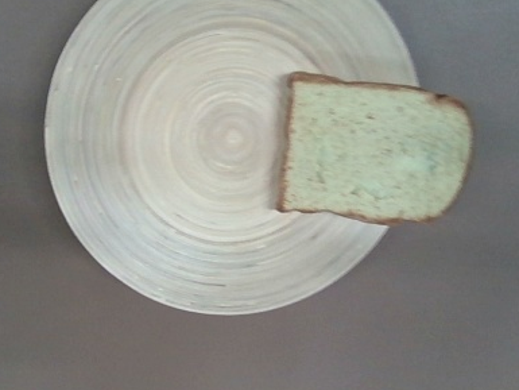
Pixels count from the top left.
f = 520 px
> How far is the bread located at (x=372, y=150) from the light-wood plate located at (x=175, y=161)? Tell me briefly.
Roughly 16.3 centimeters.
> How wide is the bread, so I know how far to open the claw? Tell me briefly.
The bread: about 14.1 centimeters.
